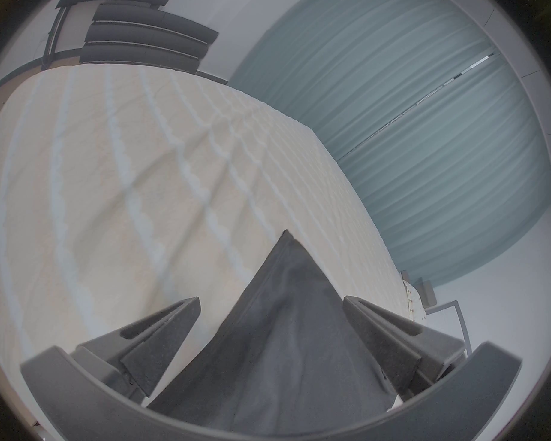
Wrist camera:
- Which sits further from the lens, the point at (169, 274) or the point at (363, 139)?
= point at (363, 139)
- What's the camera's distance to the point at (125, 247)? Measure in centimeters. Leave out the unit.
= 9.8
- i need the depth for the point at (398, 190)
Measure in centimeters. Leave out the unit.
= 113.6
